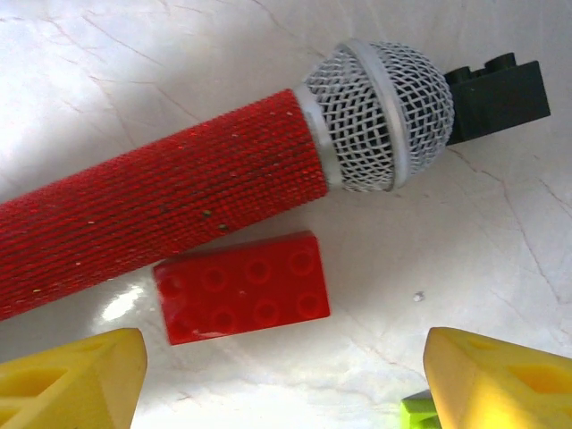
Operator: Tap the long red glittery microphone on its left side, camera view. Does the long red glittery microphone end up closer or farther, relative to the lime green lego near 418,412?
Robot: Closer
Operator: Starting at the long red glittery microphone in the picture, which horizontal direction leads away from the lime green lego near 418,412, right or left?
Robot: Left
Operator: For the black lego near 500,90 to be deleted by the crop, which half of the frame should be trimmed off, right or left?
Robot: Right
Operator: Which direction in the camera image, right or left, would you advise sending the gripper so it ends up nearer the black lego near 500,90?
Robot: Right
